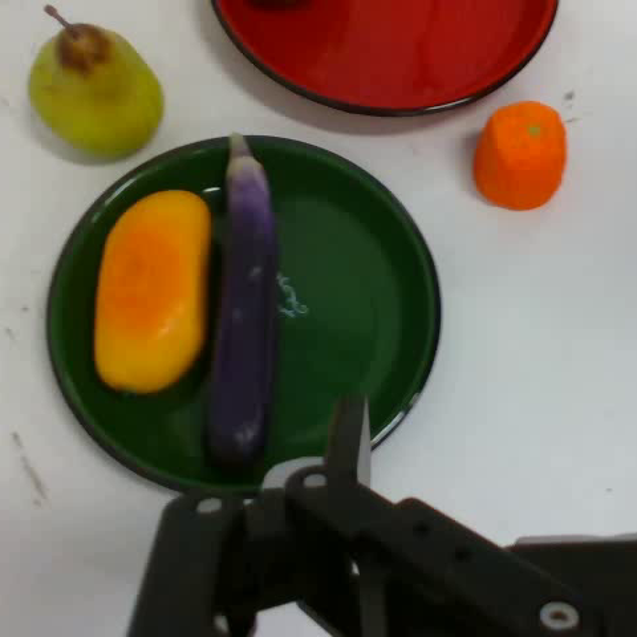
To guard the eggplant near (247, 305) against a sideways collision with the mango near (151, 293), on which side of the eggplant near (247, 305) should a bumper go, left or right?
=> left
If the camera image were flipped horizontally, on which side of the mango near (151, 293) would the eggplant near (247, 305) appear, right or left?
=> left
